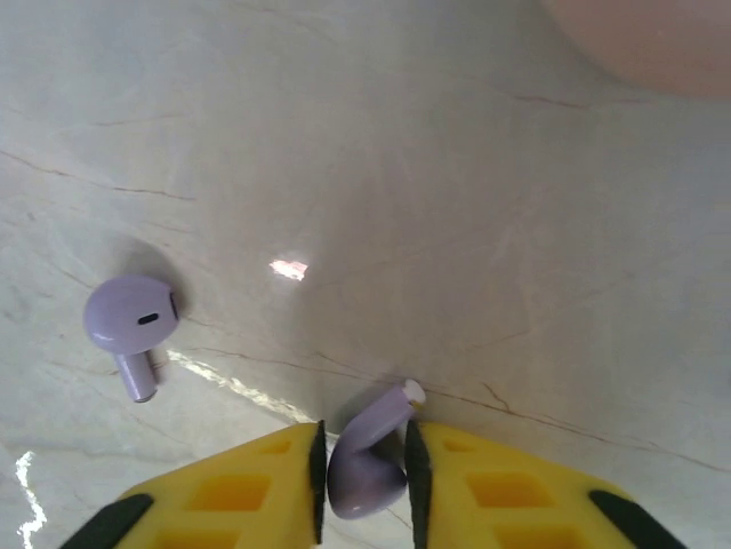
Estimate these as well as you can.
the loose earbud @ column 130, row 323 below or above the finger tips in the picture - Above
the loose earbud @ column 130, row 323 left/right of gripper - Left
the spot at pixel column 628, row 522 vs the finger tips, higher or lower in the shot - Lower
